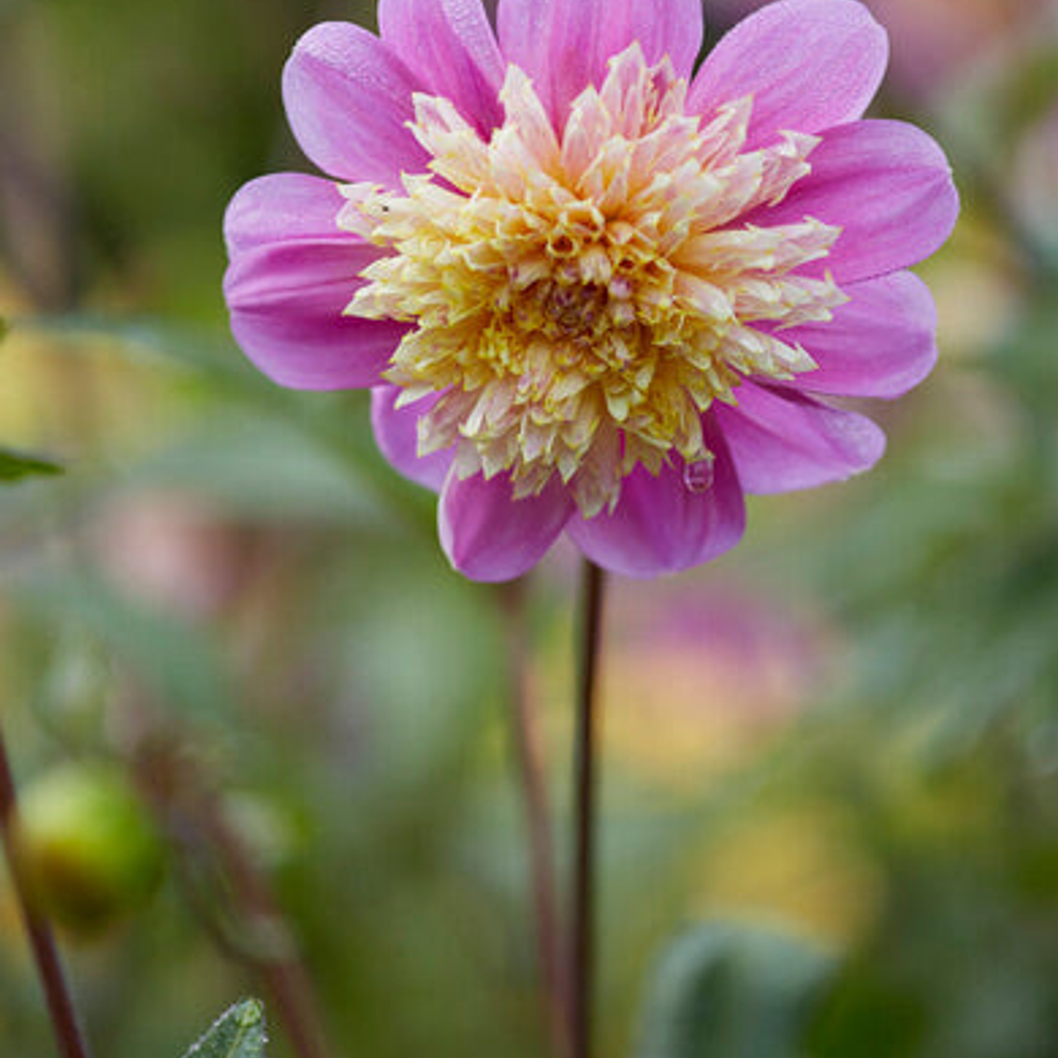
- So which is further, the pink dahlia flower at (x=595, y=245) or the green stem at (x=535, y=817)?
[a] the pink dahlia flower
[b] the green stem
- b
- check: width of the yellow center florets at (x=587, y=278) < 4 in?
[a] Yes
[b] No
- a
- If you measured straight from the thin plant stalk at (x=587, y=864) to the green stem at (x=535, y=817) with a ruler, what would you get?
[a] 12.0 in
[b] 3.0 in
[c] 5.9 in
[d] 1.5 in
- b
- What's the range from the camera to the thin plant stalk at (x=587, y=864)?
[a] 12.9 in
[b] 3.5 in
[c] 24.8 in
[d] 6.7 in
- a
